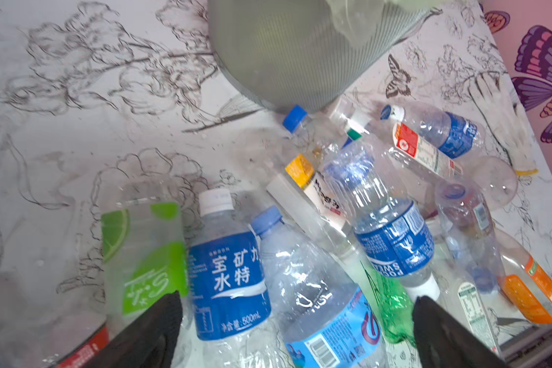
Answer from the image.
If the light-blue label at (399, 246) were nudged slightly to the left from the camera's view, would the light-blue label at (399, 246) and the white cap at (215, 198) end up further apart or closer together?
Closer together.
Seen from behind a backlit sign showing this photo, does the light-blue label at (399, 246) appear to the right or left of the white cap at (215, 198)?
Left.
To keep a tool well away from the blue label at (227, 284), on which side of the blue-labelled bottle at (328, 324) should it wait, right or left in the image?
Right.
From the camera's view, which side of the blue label at (227, 284), left or right, is farther from the gripper?
Left.
Scanning this photo from bottom to top, which do you reach first, the blue label at (227, 284) or the white cap at (215, 198)?
The blue label.
